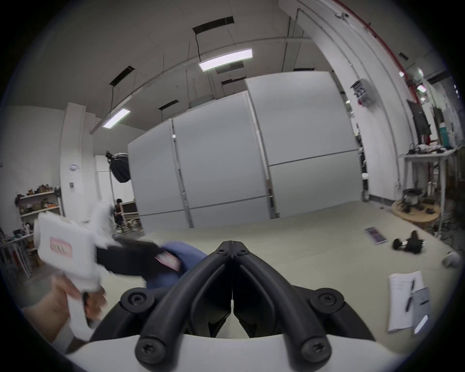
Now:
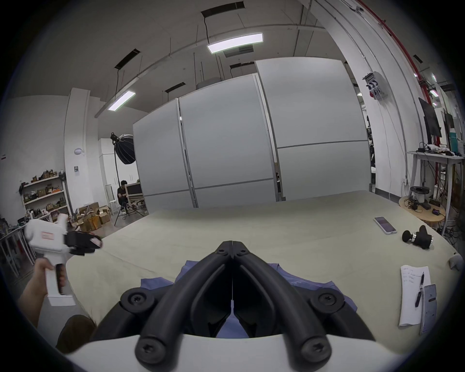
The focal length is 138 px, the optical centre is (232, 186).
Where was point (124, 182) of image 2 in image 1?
[119, 200]
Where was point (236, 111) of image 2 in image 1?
[228, 130]
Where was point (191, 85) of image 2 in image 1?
[184, 102]
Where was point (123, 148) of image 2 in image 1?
[118, 167]
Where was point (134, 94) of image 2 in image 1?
[128, 111]
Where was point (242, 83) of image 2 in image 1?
[233, 103]
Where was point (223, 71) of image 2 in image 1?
[215, 87]
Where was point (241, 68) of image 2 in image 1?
[232, 84]
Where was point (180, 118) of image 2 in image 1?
[173, 136]
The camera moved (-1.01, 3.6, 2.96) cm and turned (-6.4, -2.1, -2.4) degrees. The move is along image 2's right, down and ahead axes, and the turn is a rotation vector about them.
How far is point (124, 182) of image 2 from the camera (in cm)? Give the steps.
Same point in image 1: (119, 200)
Lens distortion: too large to triangulate
Depth: about 383.5 cm
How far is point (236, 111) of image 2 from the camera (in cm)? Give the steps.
Same point in image 1: (228, 130)
Lens distortion: too large to triangulate
Depth: about 135.9 cm
